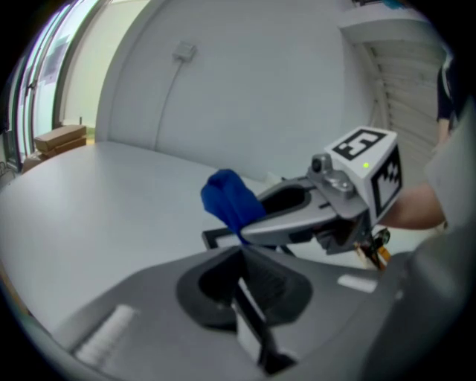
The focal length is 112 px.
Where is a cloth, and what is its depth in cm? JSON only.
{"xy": [230, 199], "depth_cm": 11.7}
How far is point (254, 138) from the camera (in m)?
0.575
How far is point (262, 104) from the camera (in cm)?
49.6
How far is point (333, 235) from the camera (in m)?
0.109
